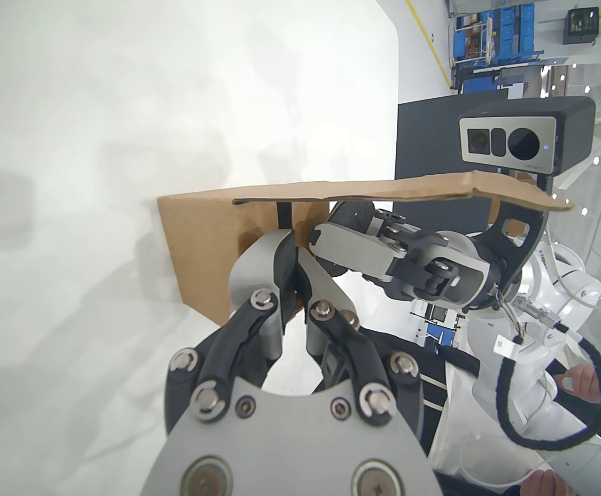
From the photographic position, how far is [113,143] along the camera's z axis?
12.2 cm

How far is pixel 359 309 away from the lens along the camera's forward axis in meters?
0.48

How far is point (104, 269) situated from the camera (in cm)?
12.7

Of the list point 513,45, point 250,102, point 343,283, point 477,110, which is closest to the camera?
point 477,110

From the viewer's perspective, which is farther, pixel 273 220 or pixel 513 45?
pixel 513 45

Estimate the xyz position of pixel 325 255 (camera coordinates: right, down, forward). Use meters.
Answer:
(0.020, 0.003, 0.138)

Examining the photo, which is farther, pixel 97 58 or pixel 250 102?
pixel 250 102

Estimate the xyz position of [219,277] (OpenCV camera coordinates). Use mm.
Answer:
(-43, 16, 130)

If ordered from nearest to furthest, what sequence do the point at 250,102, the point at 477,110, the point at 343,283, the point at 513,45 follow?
the point at 477,110
the point at 250,102
the point at 343,283
the point at 513,45

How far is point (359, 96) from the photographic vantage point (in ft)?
1.11

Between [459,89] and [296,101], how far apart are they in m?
7.13

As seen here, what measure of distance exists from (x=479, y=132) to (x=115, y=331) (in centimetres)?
26.5

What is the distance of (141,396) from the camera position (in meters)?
0.15

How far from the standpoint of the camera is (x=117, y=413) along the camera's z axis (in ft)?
0.46

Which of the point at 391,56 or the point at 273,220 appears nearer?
the point at 273,220

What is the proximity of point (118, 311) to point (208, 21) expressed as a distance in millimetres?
211

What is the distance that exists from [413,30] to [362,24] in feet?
11.52

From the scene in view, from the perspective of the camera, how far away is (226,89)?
0.17m

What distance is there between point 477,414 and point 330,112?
0.79m

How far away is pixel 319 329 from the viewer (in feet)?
0.26

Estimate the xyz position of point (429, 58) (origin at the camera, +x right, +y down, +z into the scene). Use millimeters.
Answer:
(2138, -3006, 3272)

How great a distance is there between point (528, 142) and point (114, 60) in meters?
0.24

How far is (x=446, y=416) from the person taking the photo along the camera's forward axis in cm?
57.7
